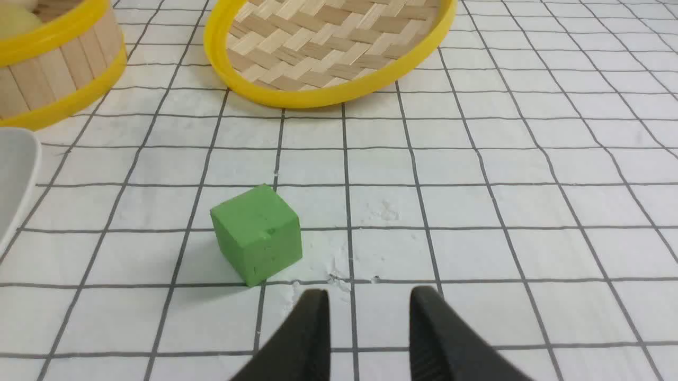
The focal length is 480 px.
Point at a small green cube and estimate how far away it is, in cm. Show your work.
Pixel: (255, 221)
Opposite edges: (237, 196), (281, 270)
Size in the image = √((281 - 237)² + (270 - 196)²) = 86 px
True size ≈ 4.6 cm
Distance = focal length × true size / size in the image = 480 × 4.6 / 86 = 25.7 cm
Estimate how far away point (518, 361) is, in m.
0.232
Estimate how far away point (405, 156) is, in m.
0.346
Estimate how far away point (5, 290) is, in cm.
25.2
